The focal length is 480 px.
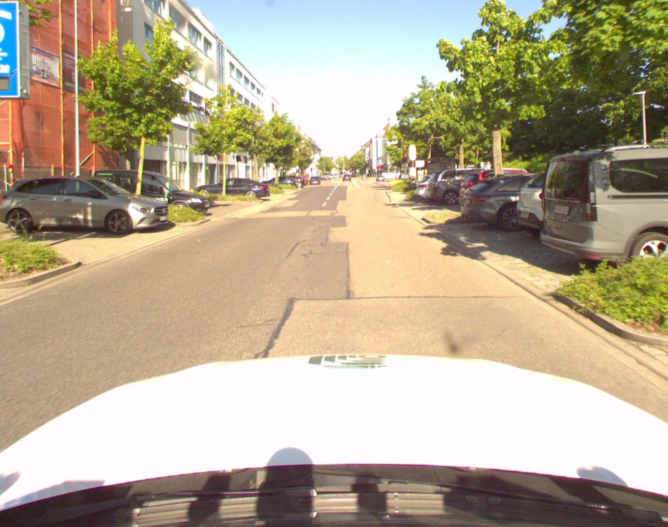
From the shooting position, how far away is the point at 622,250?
6421 millimetres

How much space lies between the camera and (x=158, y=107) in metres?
15.4

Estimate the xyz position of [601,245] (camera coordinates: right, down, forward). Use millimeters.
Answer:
(3583, -250, 6373)

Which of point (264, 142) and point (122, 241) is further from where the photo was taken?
point (264, 142)

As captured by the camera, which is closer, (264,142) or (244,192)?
(244,192)

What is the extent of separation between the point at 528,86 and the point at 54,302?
13048 millimetres

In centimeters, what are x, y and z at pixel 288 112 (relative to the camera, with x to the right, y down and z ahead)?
(-491, -1607, 4948)

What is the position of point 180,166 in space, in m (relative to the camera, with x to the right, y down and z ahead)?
(-14.96, -9.38, 45.75)

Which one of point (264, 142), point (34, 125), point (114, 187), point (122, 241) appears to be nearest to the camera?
point (122, 241)

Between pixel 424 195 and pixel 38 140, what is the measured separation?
60.8ft

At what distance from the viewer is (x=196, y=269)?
7890 millimetres

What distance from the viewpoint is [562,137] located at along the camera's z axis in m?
40.1

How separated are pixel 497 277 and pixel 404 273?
137 cm

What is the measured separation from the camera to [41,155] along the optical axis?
2393 centimetres

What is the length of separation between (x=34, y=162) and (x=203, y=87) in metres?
32.7

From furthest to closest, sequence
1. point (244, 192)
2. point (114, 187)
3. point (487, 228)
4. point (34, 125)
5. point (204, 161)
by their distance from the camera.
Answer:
point (204, 161)
point (244, 192)
point (34, 125)
point (114, 187)
point (487, 228)

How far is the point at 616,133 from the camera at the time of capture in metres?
28.5

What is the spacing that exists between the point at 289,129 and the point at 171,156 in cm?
1187

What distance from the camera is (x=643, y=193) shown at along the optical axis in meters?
6.18

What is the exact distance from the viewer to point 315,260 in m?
8.53

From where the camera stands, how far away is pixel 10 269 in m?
7.71

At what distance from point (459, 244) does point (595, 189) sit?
412 centimetres

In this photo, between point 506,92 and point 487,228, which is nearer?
point 487,228
